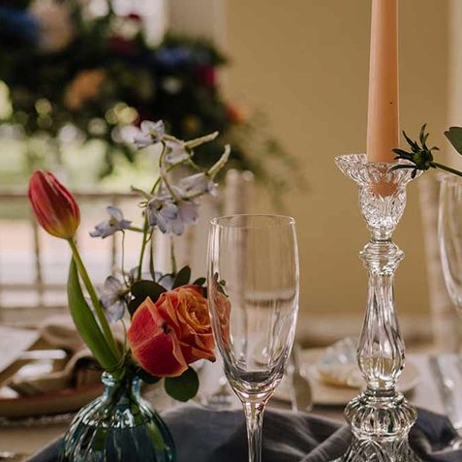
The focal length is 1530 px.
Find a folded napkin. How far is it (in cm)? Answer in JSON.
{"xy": [66, 371], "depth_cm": 129.4}
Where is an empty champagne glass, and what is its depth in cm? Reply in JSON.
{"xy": [254, 365], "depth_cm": 95.8}
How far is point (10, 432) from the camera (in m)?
1.25
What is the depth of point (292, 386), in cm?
132.0
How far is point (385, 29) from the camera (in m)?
1.01
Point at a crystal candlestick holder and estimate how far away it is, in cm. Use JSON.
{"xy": [380, 404], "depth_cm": 104.5}
